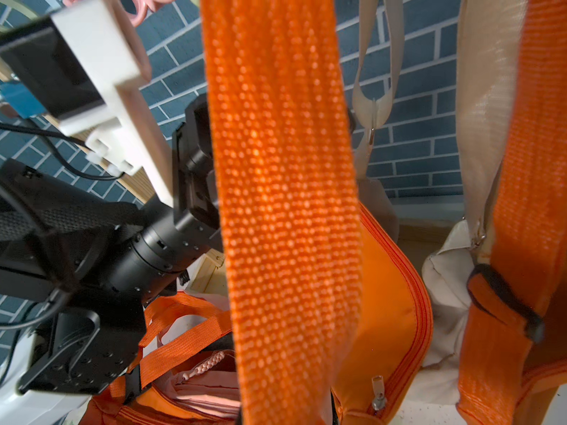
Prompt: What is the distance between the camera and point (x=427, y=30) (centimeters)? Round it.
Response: 32cm.

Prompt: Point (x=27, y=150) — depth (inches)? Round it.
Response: 21in.

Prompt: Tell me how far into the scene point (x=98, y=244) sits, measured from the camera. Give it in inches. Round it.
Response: 6in.

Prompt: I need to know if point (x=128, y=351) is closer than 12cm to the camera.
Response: No.

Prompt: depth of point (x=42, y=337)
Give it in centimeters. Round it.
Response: 16cm.

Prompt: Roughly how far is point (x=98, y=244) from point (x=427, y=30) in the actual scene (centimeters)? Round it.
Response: 42cm.

